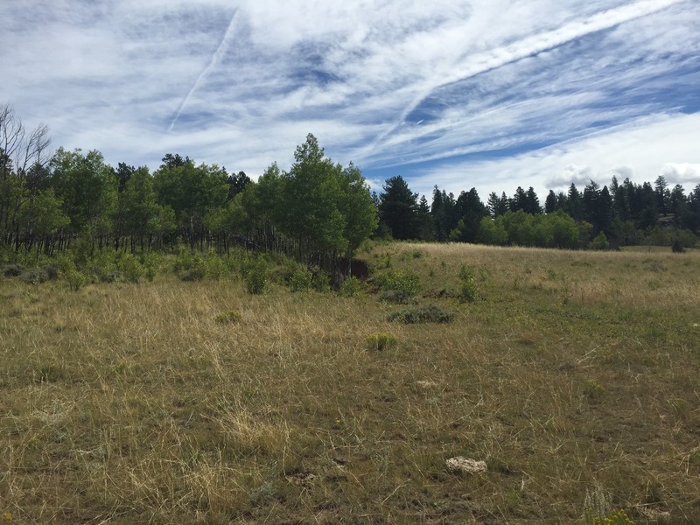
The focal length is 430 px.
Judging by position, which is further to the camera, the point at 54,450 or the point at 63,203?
the point at 63,203

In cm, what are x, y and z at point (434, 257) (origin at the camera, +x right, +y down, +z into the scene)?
(669, -38, 3434)

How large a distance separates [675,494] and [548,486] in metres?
0.94

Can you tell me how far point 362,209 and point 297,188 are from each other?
5115 millimetres

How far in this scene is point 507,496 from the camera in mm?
3461

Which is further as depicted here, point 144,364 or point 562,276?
point 562,276

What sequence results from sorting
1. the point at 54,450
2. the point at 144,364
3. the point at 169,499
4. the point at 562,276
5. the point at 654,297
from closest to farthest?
the point at 169,499
the point at 54,450
the point at 144,364
the point at 654,297
the point at 562,276

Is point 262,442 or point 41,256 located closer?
point 262,442

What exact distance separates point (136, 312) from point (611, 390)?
9.78 meters

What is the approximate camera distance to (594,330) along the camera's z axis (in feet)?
32.0

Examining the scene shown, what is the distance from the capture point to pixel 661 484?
3.53 meters

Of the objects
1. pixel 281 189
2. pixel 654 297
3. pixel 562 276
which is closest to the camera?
pixel 654 297

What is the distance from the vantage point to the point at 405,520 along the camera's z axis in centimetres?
323

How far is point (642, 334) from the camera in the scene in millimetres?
9156

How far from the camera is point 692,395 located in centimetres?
552

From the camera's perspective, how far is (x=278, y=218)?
26047mm

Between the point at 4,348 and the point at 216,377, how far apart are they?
4.19 m

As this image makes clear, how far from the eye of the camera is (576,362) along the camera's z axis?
6.89 metres

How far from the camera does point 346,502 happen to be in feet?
11.4

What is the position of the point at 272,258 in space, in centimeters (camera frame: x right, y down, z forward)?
(-642, -33, 3597)

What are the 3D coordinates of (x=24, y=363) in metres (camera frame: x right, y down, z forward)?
(-4.93, 1.53, 6.58)

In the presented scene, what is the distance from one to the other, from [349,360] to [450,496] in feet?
11.7

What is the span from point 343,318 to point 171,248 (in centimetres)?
4503
